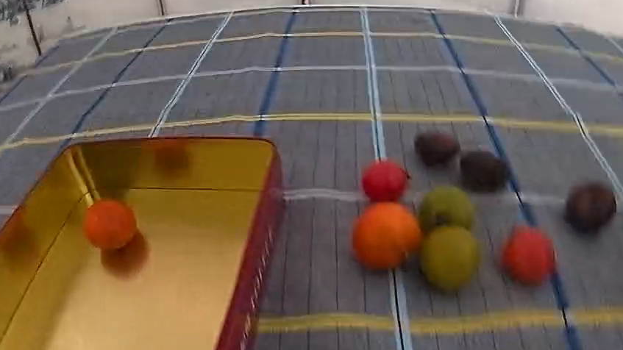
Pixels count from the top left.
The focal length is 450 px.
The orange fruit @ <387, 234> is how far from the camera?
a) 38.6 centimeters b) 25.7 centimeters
b)

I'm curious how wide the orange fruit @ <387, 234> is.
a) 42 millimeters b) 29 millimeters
a)

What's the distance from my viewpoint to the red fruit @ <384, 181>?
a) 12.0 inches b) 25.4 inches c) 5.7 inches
a)

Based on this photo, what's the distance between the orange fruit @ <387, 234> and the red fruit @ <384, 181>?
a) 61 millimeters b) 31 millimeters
a)

